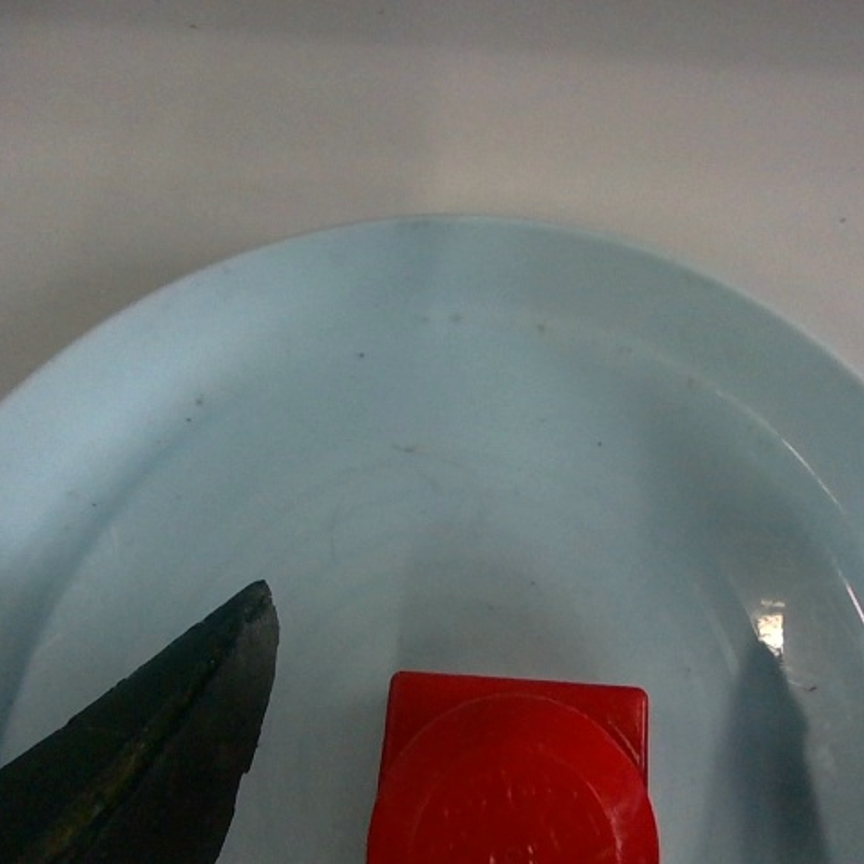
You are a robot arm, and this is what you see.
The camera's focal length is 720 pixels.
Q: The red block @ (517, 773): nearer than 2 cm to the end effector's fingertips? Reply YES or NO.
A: NO
